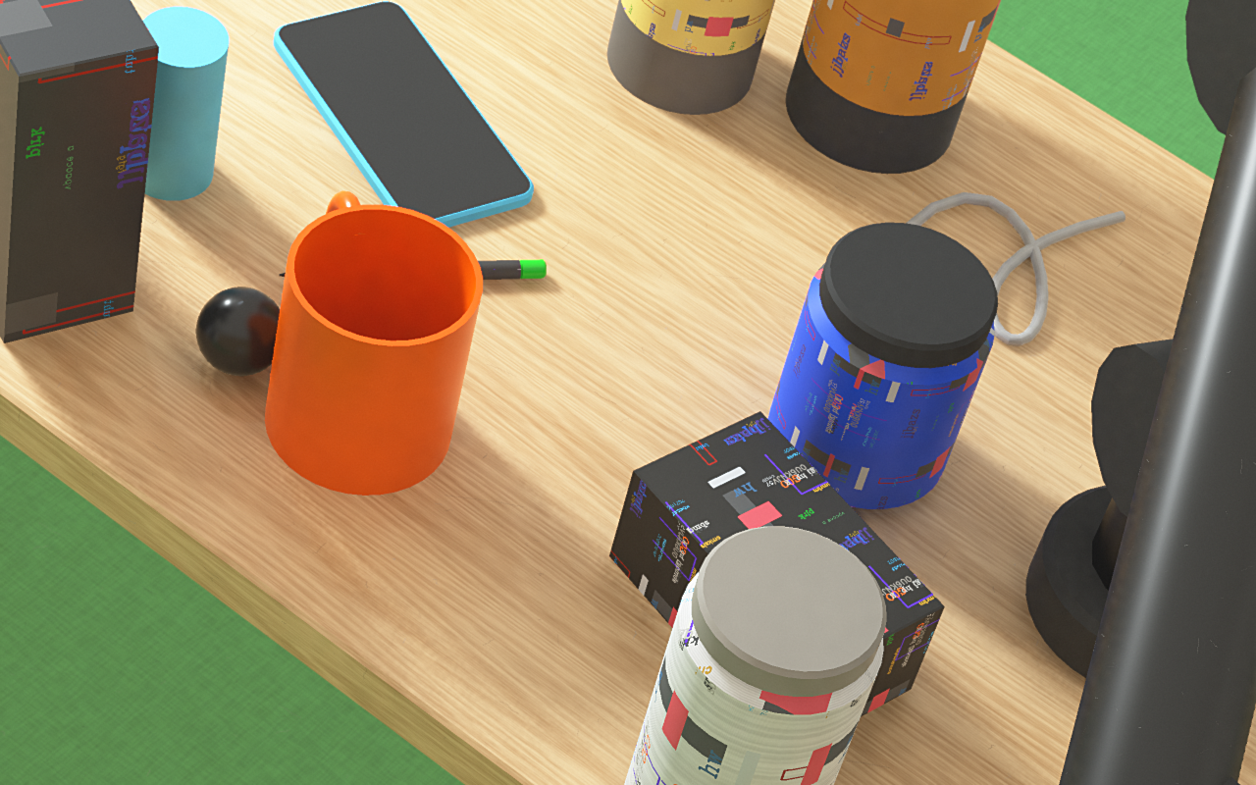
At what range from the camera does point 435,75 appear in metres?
1.561

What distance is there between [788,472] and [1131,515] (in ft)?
0.841

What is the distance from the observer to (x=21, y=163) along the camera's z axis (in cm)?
132.2

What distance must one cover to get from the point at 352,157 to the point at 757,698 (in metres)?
0.448

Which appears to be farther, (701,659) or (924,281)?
(924,281)

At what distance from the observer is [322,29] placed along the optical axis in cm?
156.8

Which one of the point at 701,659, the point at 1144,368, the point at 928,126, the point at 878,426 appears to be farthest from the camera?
the point at 928,126

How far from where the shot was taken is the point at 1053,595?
1.375m

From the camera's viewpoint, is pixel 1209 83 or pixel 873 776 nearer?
pixel 1209 83

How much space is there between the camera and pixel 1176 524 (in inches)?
43.34

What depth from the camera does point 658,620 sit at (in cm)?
136.3

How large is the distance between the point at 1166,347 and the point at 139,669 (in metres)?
1.113

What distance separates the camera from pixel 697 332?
1485 millimetres

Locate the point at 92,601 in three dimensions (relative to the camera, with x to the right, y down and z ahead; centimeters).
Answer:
(-38.4, 14.9, 226.3)

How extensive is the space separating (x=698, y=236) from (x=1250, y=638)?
503 millimetres

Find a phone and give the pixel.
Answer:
(402, 114)

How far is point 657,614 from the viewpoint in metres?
1.365

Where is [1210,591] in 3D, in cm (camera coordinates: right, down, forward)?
(20.1, 6.8, 108.7)
